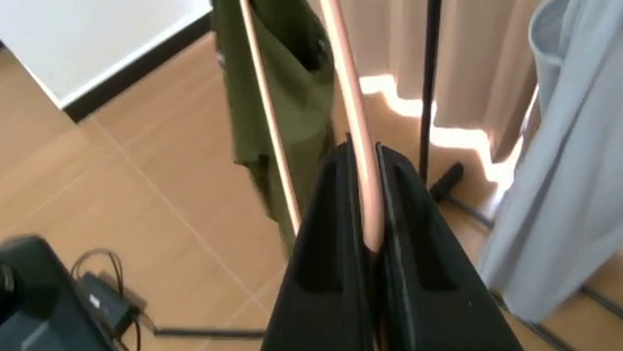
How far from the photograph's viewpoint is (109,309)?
3.817 feet

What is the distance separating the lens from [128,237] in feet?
4.423

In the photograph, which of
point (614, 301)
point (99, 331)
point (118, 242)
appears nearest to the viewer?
point (99, 331)

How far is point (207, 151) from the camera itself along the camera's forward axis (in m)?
1.452

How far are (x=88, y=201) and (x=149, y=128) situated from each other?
0.323 meters

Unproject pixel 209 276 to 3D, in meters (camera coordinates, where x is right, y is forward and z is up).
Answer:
(-0.284, 1.216, -0.285)

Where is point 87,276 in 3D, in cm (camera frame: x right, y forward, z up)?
(-63.9, 124.6, -29.0)

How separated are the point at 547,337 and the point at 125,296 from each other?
1116 mm

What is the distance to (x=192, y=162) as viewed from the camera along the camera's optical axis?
1.444 m

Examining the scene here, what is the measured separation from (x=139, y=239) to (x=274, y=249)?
0.435m

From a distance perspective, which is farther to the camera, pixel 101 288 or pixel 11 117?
pixel 11 117

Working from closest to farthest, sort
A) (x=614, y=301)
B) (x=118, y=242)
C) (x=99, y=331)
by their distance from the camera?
(x=99, y=331), (x=614, y=301), (x=118, y=242)

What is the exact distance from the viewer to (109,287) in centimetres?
122.7

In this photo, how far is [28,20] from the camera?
144.4cm

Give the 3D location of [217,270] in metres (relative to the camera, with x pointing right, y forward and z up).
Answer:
(-0.263, 1.223, -0.269)

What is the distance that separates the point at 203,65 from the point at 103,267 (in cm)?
81.7

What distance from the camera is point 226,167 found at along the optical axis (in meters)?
1.406

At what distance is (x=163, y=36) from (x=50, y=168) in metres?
0.669

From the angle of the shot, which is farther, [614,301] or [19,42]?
[19,42]

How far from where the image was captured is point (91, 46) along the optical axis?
1.616m

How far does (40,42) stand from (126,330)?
1031mm

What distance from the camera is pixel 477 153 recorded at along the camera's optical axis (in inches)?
50.19

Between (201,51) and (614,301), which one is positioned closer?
(614,301)
